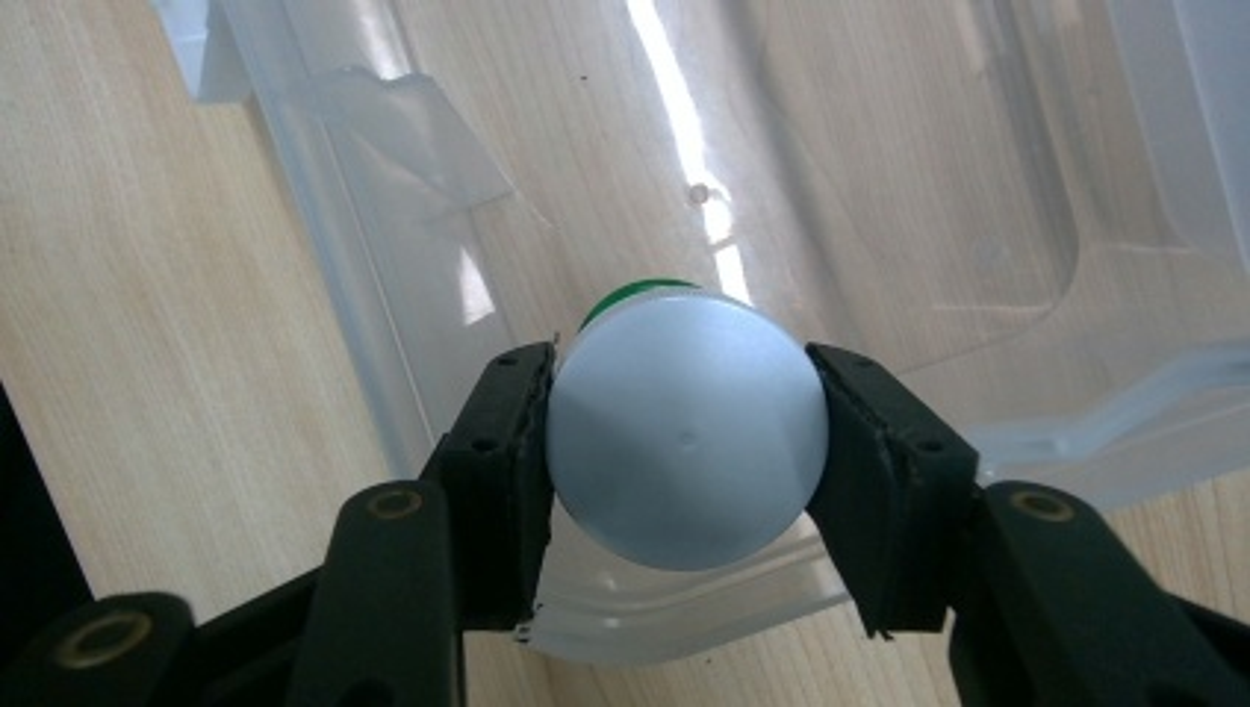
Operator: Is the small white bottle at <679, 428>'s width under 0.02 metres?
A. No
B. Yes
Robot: A. No
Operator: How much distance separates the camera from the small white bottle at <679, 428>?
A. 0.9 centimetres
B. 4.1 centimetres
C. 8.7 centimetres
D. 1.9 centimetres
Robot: C. 8.7 centimetres
